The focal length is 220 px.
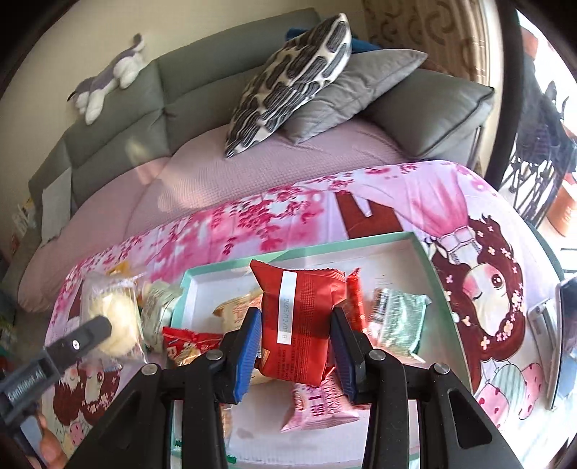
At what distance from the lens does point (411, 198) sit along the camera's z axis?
302 millimetres

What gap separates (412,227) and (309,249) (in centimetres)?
14.9

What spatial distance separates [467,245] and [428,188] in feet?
0.406

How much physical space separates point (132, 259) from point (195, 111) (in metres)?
0.705

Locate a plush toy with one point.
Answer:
(108,79)

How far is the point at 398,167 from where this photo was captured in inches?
13.90

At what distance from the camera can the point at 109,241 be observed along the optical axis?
472 millimetres

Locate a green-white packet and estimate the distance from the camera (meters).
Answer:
(397,321), 0.177 meters

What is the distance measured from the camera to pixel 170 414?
5.3 cm

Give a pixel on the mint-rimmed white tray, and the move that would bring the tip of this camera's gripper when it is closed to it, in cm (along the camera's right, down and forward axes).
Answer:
(422, 253), offset (14.3, -3.8, 8.8)

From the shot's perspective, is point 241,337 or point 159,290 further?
point 159,290

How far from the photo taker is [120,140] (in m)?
0.707

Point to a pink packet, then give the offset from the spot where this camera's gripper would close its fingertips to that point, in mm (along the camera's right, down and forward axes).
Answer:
(317,404), offset (18, 78, 12)

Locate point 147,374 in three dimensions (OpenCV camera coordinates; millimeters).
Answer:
(-53, 43, 59)

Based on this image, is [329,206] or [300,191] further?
[300,191]

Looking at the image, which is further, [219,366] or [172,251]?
[172,251]

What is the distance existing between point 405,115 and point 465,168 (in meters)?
0.173

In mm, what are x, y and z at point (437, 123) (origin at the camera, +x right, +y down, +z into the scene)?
(301, -271, 327)

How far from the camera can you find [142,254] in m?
0.355

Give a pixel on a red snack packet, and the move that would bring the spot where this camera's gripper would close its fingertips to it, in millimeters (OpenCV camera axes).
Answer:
(299, 321), offset (3, -2, -17)

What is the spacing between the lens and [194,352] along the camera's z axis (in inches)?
7.14

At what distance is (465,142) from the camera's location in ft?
1.152
